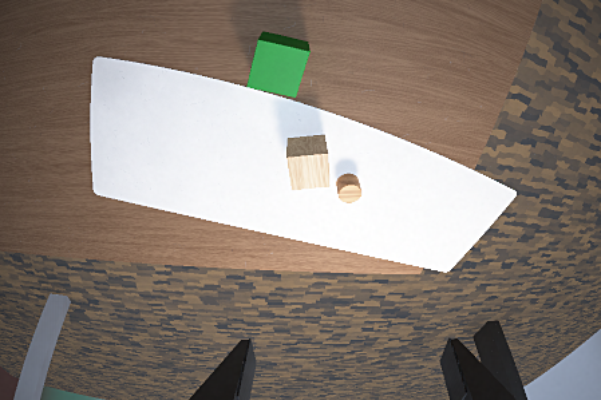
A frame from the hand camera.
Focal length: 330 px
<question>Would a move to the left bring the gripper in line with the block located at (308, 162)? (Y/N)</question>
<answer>Y</answer>
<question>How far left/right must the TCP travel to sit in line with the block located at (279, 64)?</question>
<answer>left: 0.057 m</answer>
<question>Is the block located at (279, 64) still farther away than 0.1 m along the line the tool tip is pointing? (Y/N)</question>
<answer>Y</answer>
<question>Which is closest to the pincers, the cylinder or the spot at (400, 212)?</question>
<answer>the cylinder</answer>
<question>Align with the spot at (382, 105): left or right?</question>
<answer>right</answer>
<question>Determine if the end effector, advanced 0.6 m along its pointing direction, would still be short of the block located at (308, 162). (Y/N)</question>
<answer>N</answer>
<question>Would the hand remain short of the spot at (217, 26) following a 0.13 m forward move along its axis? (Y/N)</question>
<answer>Y</answer>
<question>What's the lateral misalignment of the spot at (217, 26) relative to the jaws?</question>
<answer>left: 0.125 m</answer>
